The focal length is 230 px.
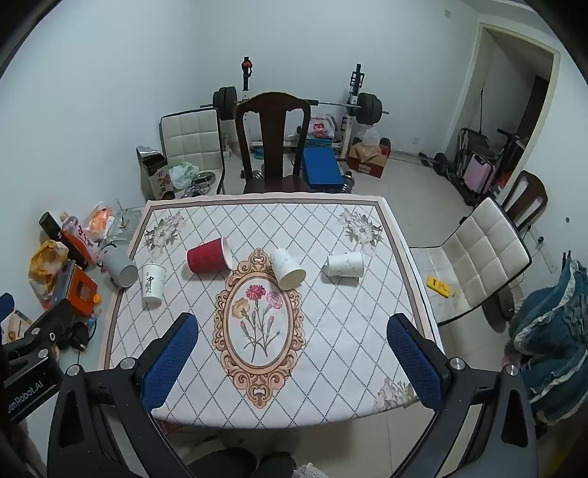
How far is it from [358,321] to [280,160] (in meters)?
1.067

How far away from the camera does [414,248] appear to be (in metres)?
1.064

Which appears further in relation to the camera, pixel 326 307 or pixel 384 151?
pixel 384 151

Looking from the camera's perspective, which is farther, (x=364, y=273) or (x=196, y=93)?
(x=196, y=93)

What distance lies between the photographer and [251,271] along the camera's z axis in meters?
0.589

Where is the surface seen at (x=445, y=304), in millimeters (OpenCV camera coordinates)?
(721, 253, 866)

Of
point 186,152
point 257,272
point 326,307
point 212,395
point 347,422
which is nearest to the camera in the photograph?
point 212,395

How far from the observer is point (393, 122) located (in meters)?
2.121

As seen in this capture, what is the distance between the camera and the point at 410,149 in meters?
2.402

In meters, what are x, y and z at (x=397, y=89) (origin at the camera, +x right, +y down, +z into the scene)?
(1.121, -1.708, 1.769)

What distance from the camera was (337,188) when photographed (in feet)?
5.719

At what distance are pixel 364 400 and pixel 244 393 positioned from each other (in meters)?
0.263

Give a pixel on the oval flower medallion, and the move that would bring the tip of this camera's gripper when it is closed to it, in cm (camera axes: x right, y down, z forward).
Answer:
(259, 316), offset (-7.8, 11.9, 38.8)

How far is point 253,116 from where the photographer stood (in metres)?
1.989

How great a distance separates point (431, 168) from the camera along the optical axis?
8.130ft

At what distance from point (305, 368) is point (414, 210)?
6.349 ft

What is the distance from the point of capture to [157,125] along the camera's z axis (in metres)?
1.102

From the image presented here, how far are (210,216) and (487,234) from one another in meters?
1.175
